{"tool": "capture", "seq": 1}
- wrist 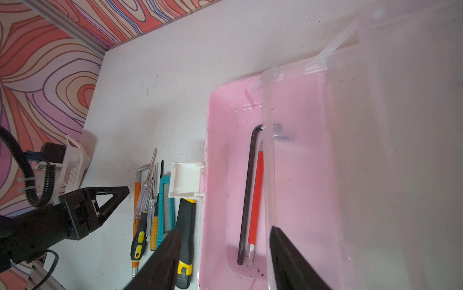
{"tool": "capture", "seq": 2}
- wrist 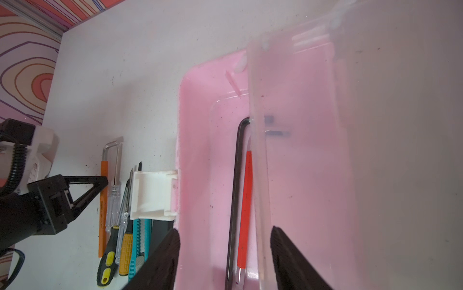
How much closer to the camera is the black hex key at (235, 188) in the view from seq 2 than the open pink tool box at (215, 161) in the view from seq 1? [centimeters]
3.8
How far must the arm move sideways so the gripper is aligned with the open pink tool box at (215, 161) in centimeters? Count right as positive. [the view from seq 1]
-0.8
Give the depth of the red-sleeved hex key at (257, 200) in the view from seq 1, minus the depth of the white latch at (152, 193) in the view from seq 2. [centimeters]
6.3
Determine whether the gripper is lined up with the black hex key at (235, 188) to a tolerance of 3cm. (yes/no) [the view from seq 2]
no
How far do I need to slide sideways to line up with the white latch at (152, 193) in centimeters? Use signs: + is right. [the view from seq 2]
-7.8
